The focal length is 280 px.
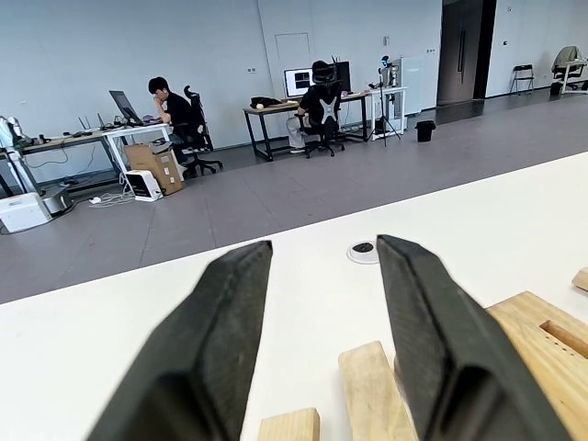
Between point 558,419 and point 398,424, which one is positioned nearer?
point 558,419

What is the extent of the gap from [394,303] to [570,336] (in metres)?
0.21

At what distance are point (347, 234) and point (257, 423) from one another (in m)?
0.29

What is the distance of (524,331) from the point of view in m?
0.21

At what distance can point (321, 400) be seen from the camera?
8.24 inches

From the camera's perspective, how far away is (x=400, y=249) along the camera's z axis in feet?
0.26

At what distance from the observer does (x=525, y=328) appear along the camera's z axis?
20.8cm

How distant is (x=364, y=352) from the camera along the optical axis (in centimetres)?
21.4

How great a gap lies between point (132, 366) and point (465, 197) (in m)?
0.54

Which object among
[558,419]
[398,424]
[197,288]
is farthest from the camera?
[398,424]

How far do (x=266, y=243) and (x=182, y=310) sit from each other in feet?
0.13

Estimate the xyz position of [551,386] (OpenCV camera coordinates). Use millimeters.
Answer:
(152, 95, 171)

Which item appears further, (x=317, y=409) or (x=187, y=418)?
(x=317, y=409)

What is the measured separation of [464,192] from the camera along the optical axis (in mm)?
508

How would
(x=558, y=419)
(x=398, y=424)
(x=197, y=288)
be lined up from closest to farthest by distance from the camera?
(x=558, y=419), (x=197, y=288), (x=398, y=424)

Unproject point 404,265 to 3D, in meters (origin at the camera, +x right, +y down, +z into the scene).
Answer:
(0.025, 0.008, 0.072)

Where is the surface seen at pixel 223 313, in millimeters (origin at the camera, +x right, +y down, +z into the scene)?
(-18, 18, 62)

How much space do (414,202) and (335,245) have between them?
19.2cm

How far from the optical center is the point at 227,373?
0.206 feet

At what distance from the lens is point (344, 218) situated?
1.590ft

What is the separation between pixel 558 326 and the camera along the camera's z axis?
0.21m

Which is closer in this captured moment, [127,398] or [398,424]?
[127,398]
